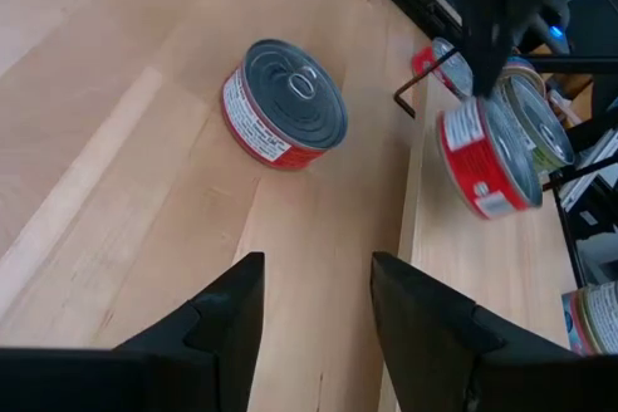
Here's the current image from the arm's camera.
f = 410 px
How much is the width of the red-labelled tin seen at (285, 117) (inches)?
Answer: roughly 3.0 inches
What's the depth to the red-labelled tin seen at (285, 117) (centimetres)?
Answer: roughly 25.4 centimetres
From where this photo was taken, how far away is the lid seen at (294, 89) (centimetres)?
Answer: roughly 27.1 centimetres
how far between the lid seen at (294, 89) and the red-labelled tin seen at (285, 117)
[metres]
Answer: roughly 0.028 metres
